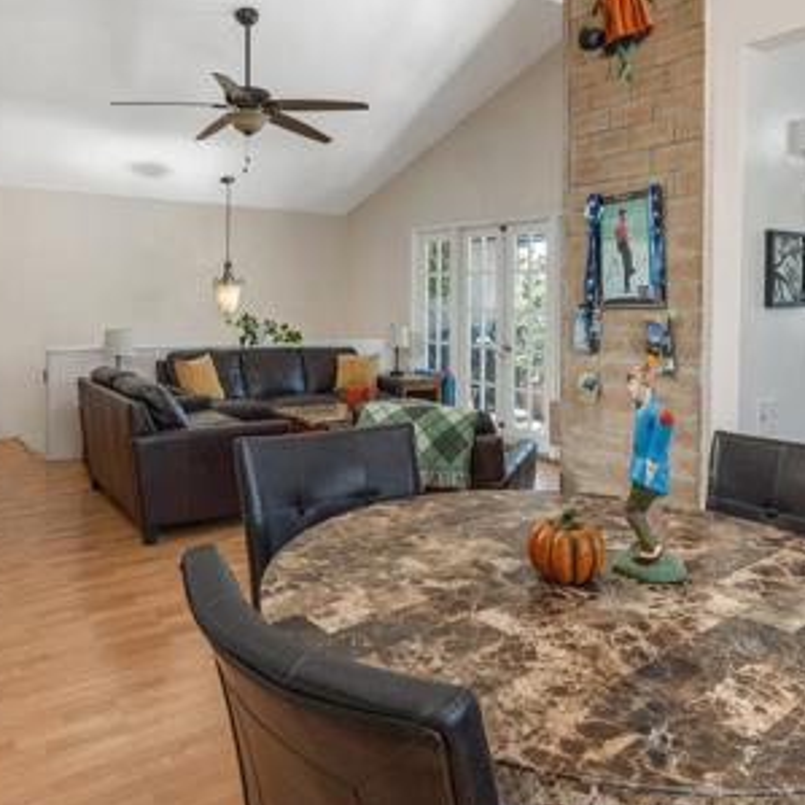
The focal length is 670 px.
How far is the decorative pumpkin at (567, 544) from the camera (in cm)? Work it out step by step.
Edge pixels: (526, 548), (606, 548)
True size ≈ 15.5 cm
Apparent size = 606 - 526 = 80 px
Distance = focal length × true size / apparent size = 670 × 15.5 / 80 = 129.8 cm
